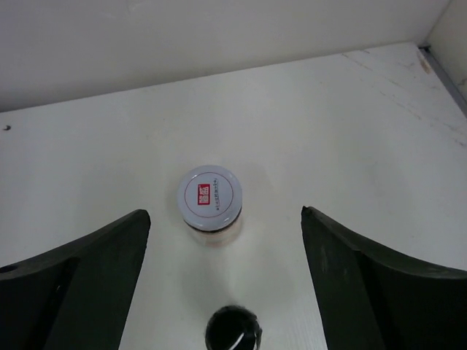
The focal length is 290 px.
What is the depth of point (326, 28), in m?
0.425
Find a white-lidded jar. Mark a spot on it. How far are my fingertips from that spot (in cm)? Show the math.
Where the fingertips would meet: at (224, 214), depth ≈ 14.9 cm
White-lidded jar: at (209, 189), depth ≈ 26.4 cm
Forward = object depth - fingertip depth = 26.4 - 14.9 = 11.5 cm
Right of the fingertips ≈ -1.8 cm
Down from the fingertips ≈ -0.8 cm
Straight-line distance = sqrt(forward^2 + right^2 + down^2) = sqrt(11.5^2 + (-1.8)^2 + (-0.8)^2) = 11.7 cm
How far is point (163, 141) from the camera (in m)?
0.397
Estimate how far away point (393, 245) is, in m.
0.335
